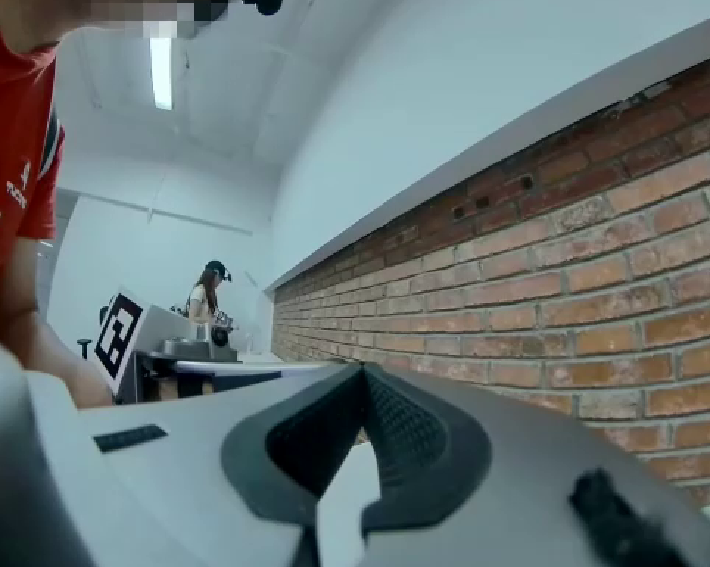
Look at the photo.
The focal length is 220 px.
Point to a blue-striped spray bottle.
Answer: not in frame
Tell me which of the person seen at (209, 292) and the surface at (264, 208) is more distant from the lens.
Answer: surface at (264, 208)
